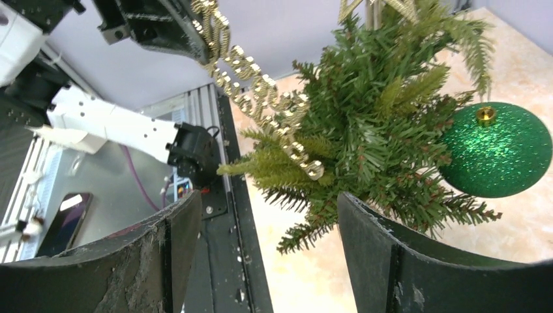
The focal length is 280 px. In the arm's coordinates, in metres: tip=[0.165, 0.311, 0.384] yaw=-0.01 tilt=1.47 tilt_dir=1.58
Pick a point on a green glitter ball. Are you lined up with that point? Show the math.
Green glitter ball: pixel (501, 151)
Where the gripper would land if lowered straight down: (321, 300)
Gap right in the image ≈ 0.154 m
Gap up in the image ≈ 0.047 m
Image right, in the arm's axes = (cos(yaw), sin(yaw)) = (cos(-0.01), sin(-0.01)) = (1.000, -0.010)
Image up, in the arm's axes = (-sin(yaw), cos(yaw)) = (0.010, 1.000)
Move = gap right × image right + gap up × image up = 0.154 × (1.000, -0.010) + 0.047 × (0.010, 1.000) = (0.154, 0.045) m
Target = tip + move = (0.165, 0.311) + (0.154, 0.045) = (0.319, 0.356) m
Length of the move = √(0.154² + 0.045²) = 0.160 m
Lined up (within 0.02 m)? 0.160 ≥ 0.02, so no
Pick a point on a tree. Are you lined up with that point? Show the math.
Tree: pixel (377, 120)
Where the gripper would land if lowered straight down: (321, 300)
Gap right in the image ≈ 0.076 m
Gap up in the image ≈ 0.086 m
Image right, in the arm's axes = (cos(yaw), sin(yaw)) = (cos(-0.01), sin(-0.01)) = (1.000, -0.010)
Image up, in the arm's axes = (-sin(yaw), cos(yaw)) = (0.010, 1.000)
Move = gap right × image right + gap up × image up = 0.076 × (1.000, -0.010) + 0.086 × (0.010, 1.000) = (0.077, 0.085) m
Target = tip + move = (0.165, 0.311) + (0.077, 0.085) = (0.242, 0.396) m
Length of the move = √(0.077² + 0.085²) = 0.115 m
Lined up (within 0.02 m)? 0.115 ≥ 0.02, so no
